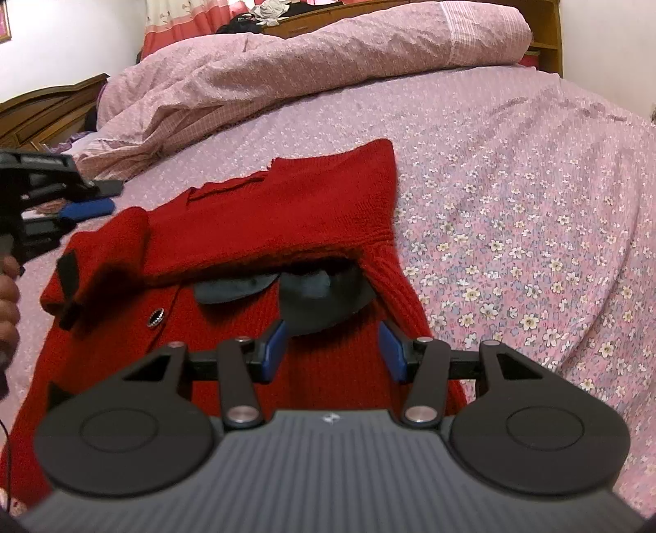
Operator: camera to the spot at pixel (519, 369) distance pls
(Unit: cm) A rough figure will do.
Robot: Its depth is about 7 cm.
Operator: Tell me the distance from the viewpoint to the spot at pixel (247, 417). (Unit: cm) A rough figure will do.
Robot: About 6 cm from the camera.
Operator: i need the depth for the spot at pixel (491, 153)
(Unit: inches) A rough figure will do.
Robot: 11 in from the camera.
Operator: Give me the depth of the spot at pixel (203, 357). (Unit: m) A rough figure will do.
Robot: Approximately 0.09 m.
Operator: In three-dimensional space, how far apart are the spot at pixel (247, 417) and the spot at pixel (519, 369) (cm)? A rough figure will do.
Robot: About 7 cm.
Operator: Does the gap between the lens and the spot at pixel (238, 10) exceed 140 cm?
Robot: Yes.
